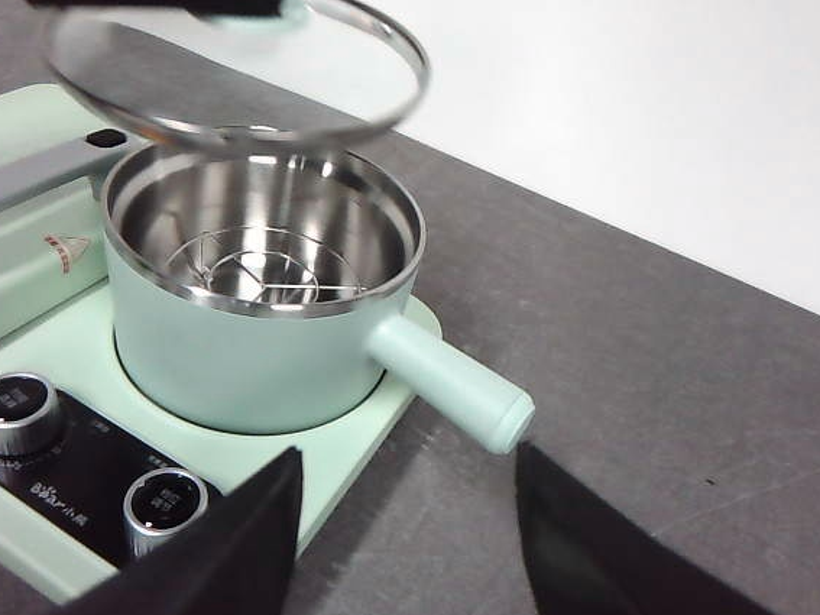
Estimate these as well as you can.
Prompt: How far forward of the tool tip is the pot at (x=262, y=269), along the tool axis (cm)? Digits only.
Response: 25.5

Prompt: For alignment with the pot at (x=262, y=269), would you move the gripper left or right?
Response: left

